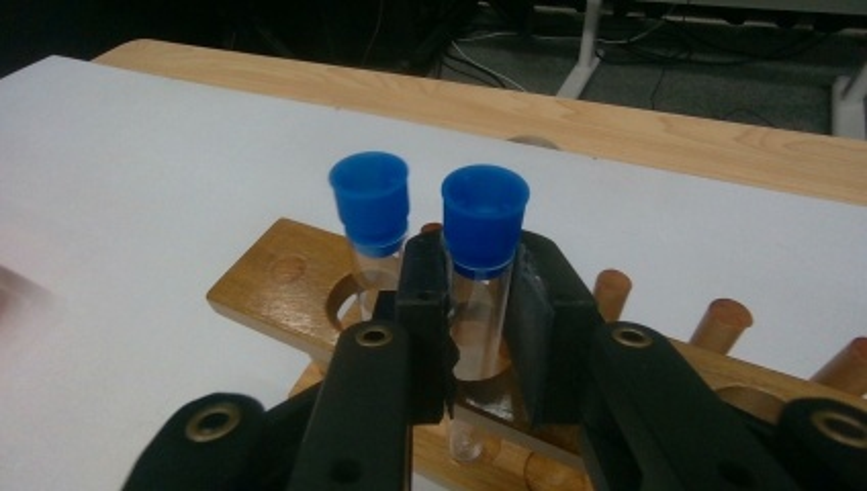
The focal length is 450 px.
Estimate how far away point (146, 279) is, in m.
0.25
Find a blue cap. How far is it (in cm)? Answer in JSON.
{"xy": [369, 176], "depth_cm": 9.1}
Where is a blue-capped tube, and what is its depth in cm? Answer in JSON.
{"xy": [485, 191], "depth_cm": 7.8}
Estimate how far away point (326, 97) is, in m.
0.41
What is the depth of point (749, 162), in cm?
29.3
